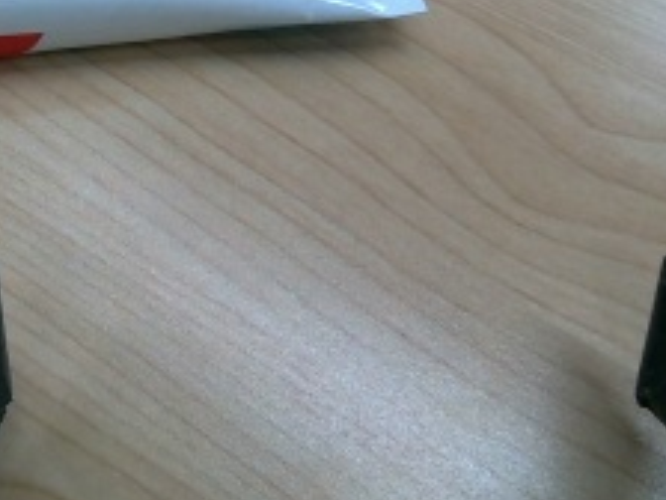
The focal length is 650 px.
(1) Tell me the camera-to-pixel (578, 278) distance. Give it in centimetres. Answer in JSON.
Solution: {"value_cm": 11.9}
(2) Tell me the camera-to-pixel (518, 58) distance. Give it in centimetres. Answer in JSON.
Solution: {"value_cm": 14.2}
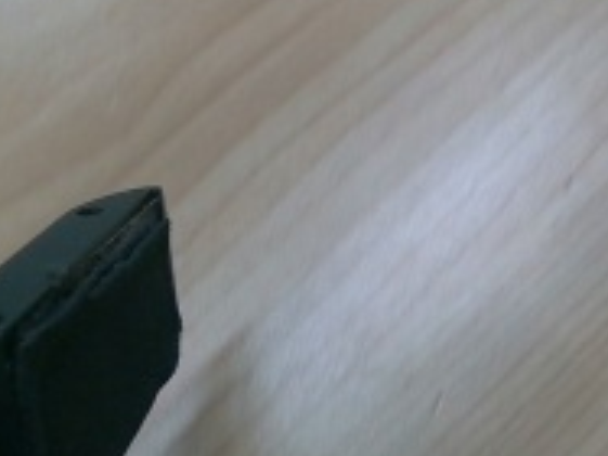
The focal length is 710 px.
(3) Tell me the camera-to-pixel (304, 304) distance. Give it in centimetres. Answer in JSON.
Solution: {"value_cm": 12.8}
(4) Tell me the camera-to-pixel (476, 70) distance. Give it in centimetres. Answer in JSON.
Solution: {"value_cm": 14.7}
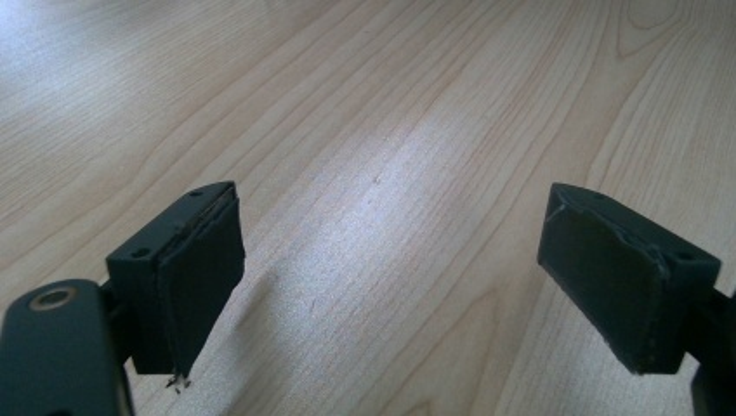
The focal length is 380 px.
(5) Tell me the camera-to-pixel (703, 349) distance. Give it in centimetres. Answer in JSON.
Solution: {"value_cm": 6.5}
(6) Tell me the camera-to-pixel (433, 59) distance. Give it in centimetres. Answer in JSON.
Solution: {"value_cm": 17.2}
